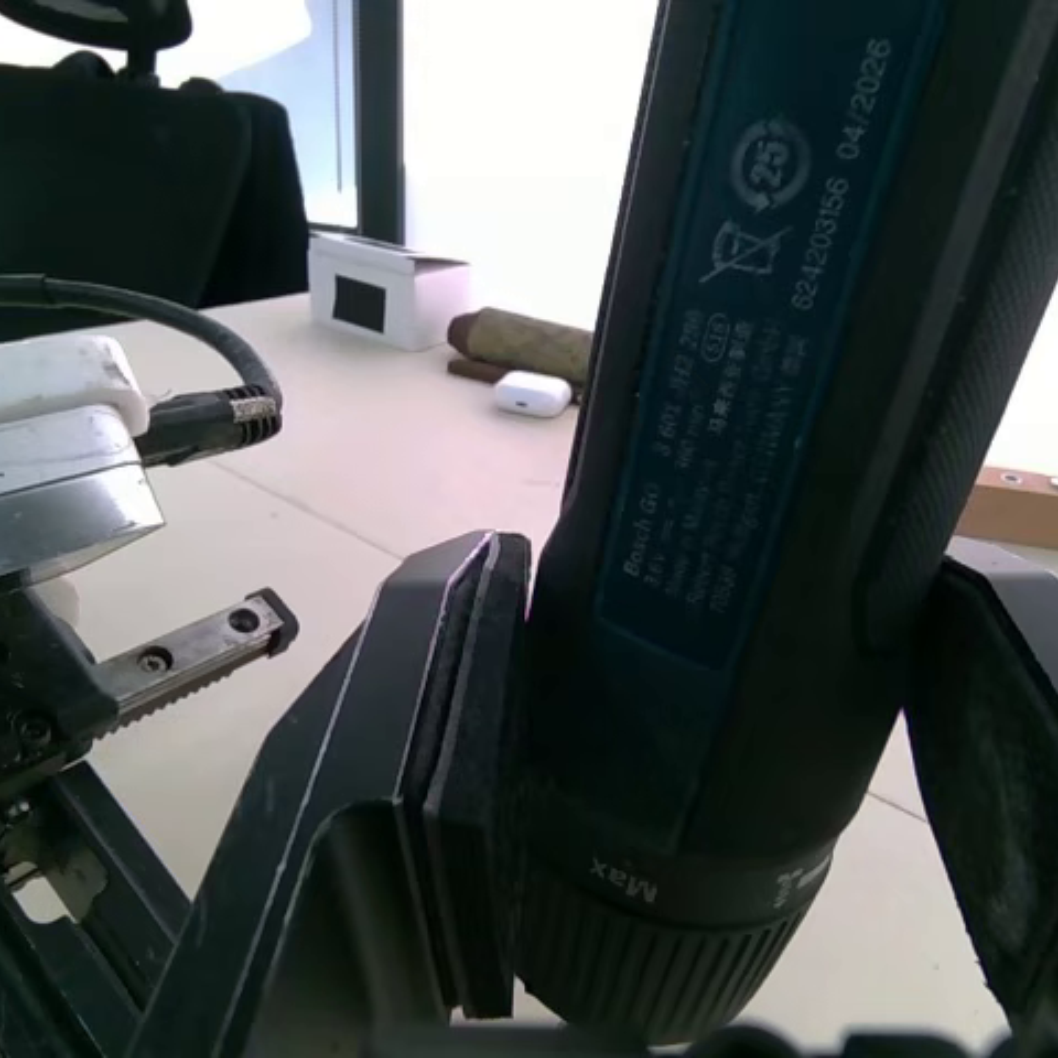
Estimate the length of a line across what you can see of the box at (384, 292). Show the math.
True span: about 7.5 cm
Edge pixels: (374, 335), (396, 247)
Span in pixels = sqrt((396 - 374)^2 + (335 - 247)^2) = 91 px
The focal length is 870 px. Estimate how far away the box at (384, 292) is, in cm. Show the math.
Depth = focal length * true span / span in pixels = 870 * 7.5 / 91 = 71.7 cm
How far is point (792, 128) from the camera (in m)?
0.060
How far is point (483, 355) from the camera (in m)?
0.678
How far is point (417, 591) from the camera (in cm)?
7.4
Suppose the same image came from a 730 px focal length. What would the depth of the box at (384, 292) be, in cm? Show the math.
Depth = focal length * true span / span in pixels = 730 * 7.5 / 91 = 60.2 cm
